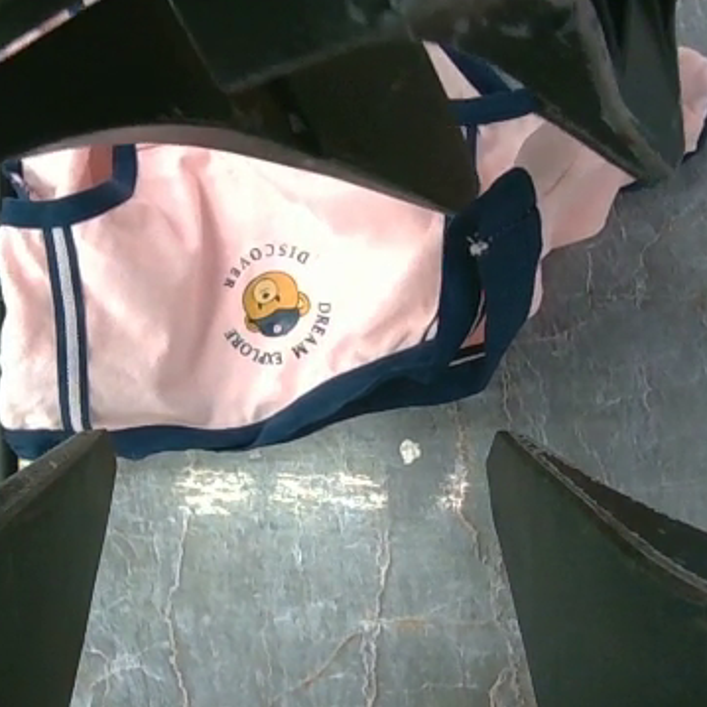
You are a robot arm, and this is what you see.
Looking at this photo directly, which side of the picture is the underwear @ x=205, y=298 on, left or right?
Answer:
left
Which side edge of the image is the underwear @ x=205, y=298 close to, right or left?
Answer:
left
